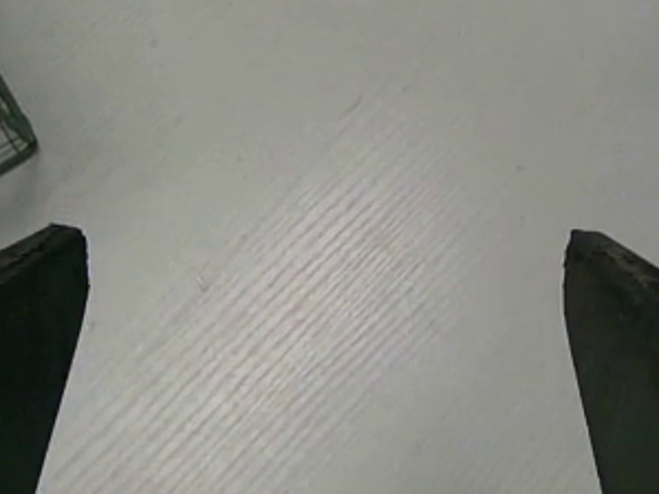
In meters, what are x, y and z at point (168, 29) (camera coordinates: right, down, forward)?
(-0.077, -0.104, 0.406)

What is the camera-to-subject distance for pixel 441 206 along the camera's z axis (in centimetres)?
36.9

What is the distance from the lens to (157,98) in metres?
0.396

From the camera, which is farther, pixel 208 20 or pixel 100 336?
pixel 208 20

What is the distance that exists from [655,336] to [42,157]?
1.107 feet

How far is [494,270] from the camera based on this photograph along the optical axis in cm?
35.9

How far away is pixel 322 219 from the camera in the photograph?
372 millimetres

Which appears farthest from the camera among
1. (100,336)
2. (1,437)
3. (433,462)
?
(100,336)

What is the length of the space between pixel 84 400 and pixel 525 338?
0.178 m

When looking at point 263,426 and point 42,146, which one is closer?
point 263,426

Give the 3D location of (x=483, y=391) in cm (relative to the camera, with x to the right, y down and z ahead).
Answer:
(6.1, 5.6, 34.6)

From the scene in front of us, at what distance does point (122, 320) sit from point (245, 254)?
2.26 inches

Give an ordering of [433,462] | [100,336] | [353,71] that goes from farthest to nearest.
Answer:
[353,71], [100,336], [433,462]

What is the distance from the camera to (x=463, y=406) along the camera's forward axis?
0.345 m

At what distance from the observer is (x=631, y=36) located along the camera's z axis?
38.6 cm

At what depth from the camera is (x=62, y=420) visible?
0.356 meters

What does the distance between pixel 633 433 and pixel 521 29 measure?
30.7 cm

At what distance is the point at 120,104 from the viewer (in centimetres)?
39.7

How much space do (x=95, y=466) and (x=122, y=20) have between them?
0.203 m

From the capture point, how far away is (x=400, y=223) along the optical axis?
368 millimetres

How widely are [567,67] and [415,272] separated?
119 millimetres

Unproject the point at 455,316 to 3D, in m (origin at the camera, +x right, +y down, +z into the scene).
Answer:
(0.051, 0.027, 0.355)
